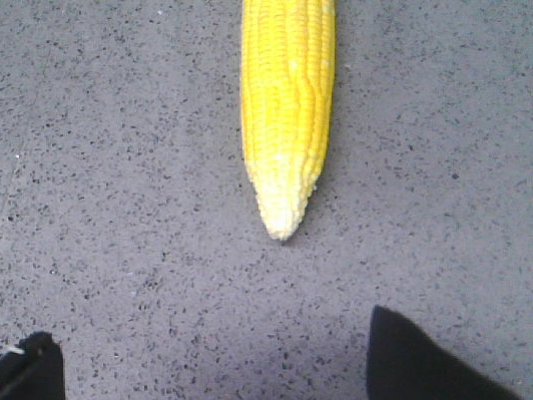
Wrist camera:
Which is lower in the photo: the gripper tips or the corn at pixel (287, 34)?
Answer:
the gripper tips
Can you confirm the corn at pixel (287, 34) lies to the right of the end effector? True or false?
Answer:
true
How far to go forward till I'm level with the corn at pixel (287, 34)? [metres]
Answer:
0.169
